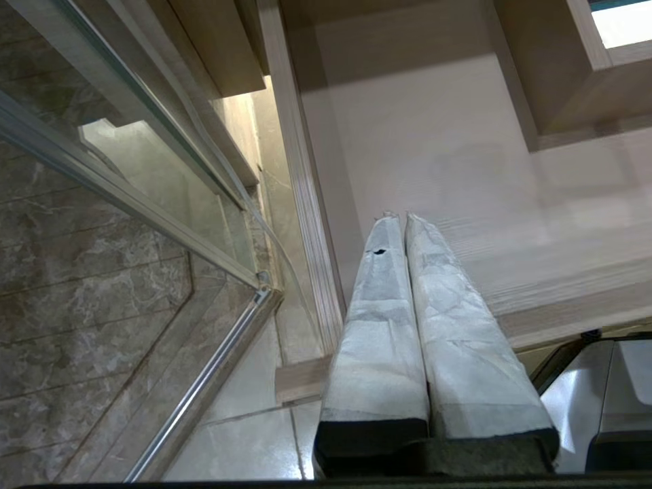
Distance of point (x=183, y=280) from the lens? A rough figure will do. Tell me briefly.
Estimated at 0.63 metres.
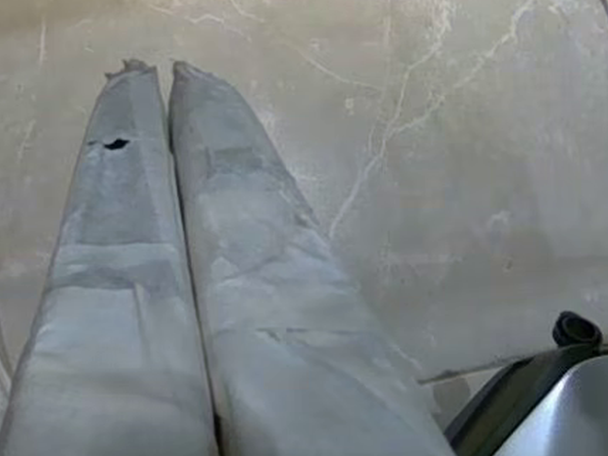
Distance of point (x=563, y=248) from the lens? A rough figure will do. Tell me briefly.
Estimated at 0.65 metres.
